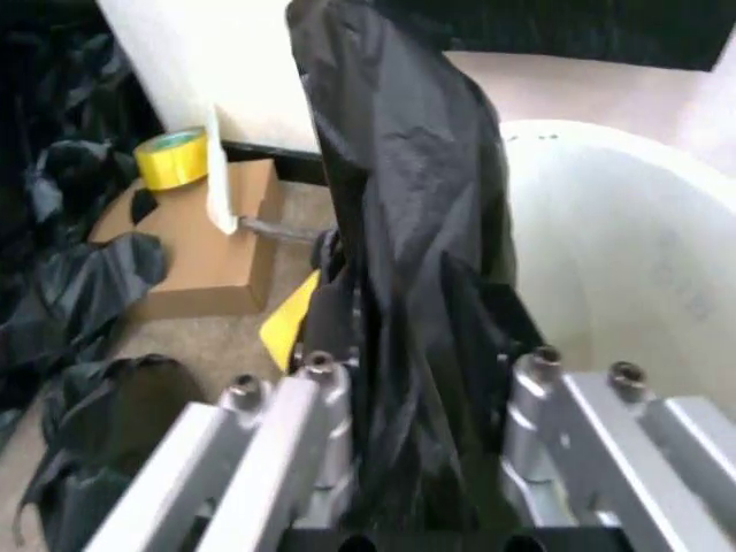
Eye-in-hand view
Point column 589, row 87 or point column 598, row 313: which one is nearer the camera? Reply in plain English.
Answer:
Point column 598, row 313 is the nearer one.
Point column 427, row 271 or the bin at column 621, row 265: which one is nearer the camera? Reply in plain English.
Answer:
Point column 427, row 271 is the nearer one.
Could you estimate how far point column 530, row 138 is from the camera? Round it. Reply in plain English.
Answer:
Its depth is about 10 in.
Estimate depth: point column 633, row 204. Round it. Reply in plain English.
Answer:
10 in from the camera.
